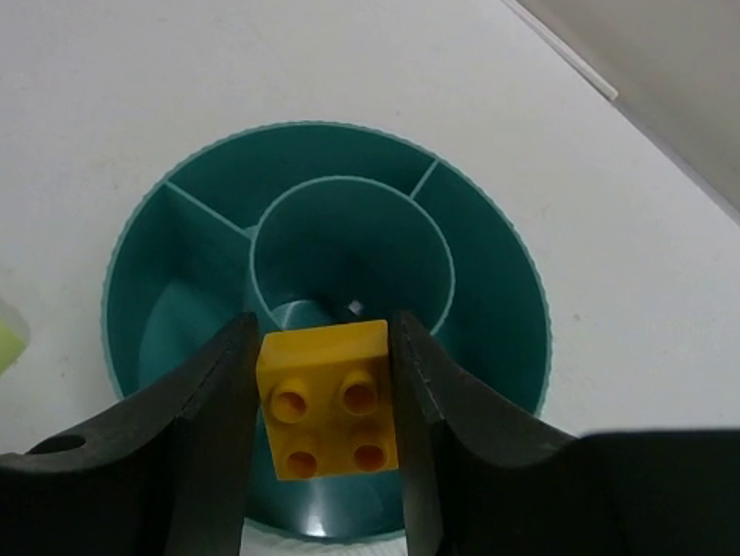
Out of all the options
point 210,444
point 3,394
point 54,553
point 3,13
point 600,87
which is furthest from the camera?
point 600,87

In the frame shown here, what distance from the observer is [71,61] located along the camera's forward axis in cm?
33.7

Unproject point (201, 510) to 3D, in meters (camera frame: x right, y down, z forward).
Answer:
(-0.024, 0.033, 0.087)

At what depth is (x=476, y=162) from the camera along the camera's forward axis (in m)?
0.365

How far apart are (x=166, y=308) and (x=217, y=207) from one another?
0.051m

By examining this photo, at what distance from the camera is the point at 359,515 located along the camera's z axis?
253 mm

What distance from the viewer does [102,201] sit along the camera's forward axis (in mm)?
302

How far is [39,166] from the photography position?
0.304m

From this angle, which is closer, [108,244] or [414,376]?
[414,376]

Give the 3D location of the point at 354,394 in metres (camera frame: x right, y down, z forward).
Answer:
(-0.003, 0.025, 0.135)

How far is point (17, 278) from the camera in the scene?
0.276m

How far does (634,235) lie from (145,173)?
281 millimetres

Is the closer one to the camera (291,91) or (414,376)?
(414,376)

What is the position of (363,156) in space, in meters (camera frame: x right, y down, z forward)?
(-0.003, -0.050, 0.252)

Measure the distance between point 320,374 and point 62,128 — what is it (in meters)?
0.260

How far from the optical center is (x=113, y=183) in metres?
0.308

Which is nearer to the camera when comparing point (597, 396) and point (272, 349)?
point (272, 349)

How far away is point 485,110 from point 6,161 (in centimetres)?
27.8

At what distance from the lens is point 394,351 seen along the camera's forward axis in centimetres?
12.7

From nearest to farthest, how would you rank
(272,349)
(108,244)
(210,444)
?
(210,444) → (272,349) → (108,244)

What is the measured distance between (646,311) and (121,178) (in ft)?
0.959

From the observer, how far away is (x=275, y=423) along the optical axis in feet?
0.446

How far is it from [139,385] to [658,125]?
385mm
